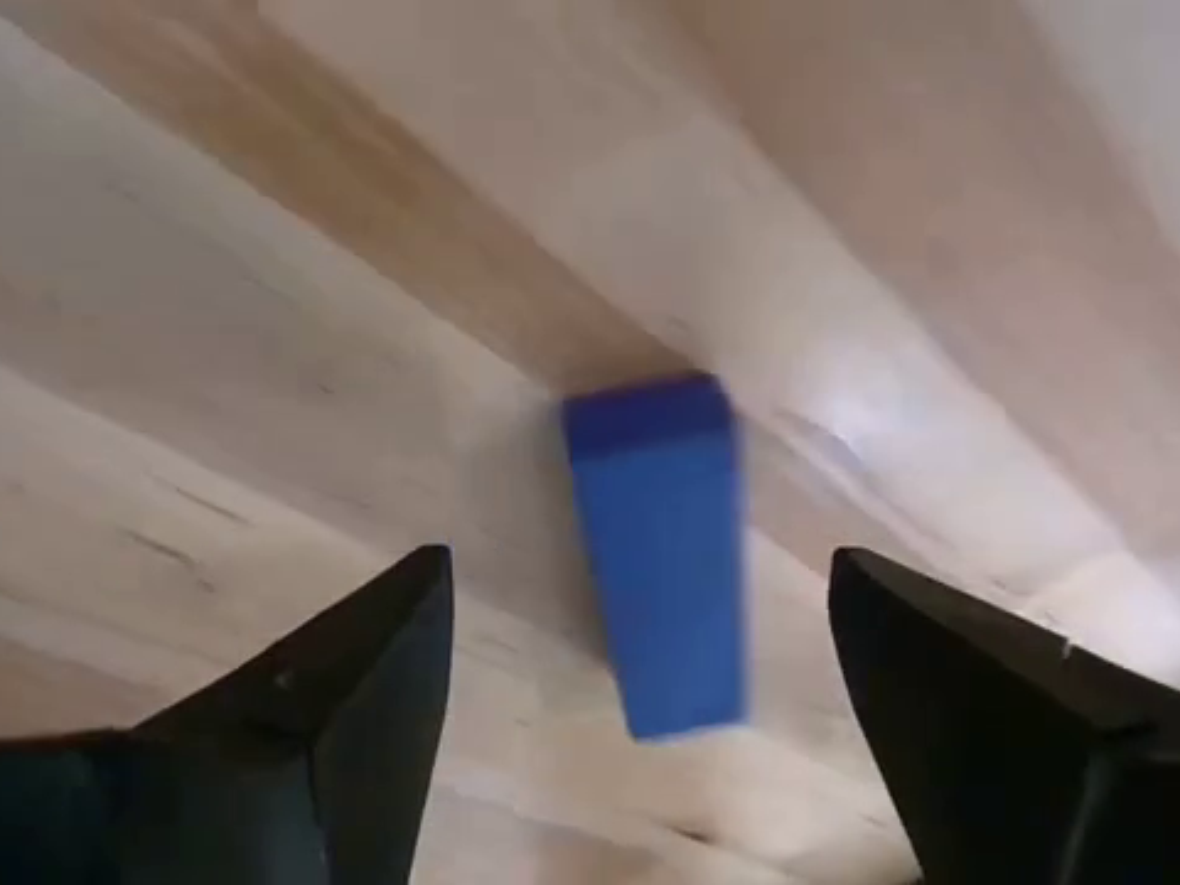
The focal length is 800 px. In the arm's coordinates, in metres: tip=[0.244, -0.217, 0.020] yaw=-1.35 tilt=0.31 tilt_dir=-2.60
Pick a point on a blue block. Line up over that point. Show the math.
Blue block: at (657, 586)
Going straight down, the gripper lands at: (645, 492)
Error right in the picture ≈ 0.003 m
Error up in the picture ≈ -0.021 m
Picture right, in the arm's axes = (cos(yaw), sin(yaw)) = (cos(-1.35), sin(-1.35)) = (0.219, -0.976)
Picture up, in the arm's axes = (-sin(yaw), cos(yaw)) = (0.976, 0.219)
Move = error right × picture right + error up × picture up = 0.003 × (0.219, -0.976) + (-0.021) × (0.976, 0.219) = (-0.020, -0.008) m
Goal = tip + move = (0.244, -0.217) + (-0.020, -0.008) = (0.224, -0.225) m
Length of the move = √((-0.020)² + (-0.008)²) = 0.022 m
Lined up to begin with (within 0.02 m)? 0.022 ≥ 0.02, so no
